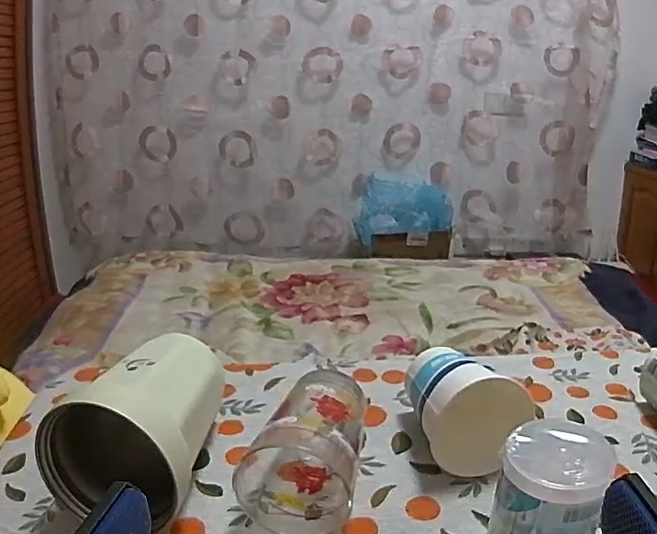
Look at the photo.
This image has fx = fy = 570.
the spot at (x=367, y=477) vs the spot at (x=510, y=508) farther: spot at (x=367, y=477)
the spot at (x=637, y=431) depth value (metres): 0.366
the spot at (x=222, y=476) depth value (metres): 0.344
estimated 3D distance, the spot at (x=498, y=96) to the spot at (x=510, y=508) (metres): 2.106
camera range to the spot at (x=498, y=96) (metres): 2.095
